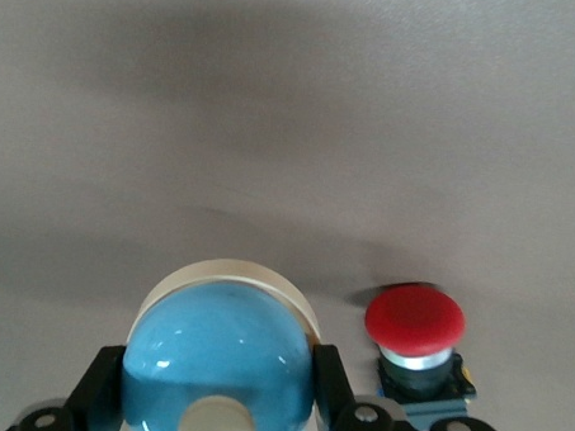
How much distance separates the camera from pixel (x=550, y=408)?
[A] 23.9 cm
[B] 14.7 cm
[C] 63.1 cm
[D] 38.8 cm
A
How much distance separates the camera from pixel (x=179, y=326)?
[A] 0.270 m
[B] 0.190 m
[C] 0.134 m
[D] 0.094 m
C
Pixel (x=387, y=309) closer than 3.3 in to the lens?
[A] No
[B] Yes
A
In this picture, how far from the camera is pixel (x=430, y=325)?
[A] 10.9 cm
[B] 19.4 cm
B
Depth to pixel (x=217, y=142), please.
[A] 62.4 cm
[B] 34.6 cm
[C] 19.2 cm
C
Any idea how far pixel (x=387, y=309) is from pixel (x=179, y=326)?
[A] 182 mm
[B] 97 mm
B
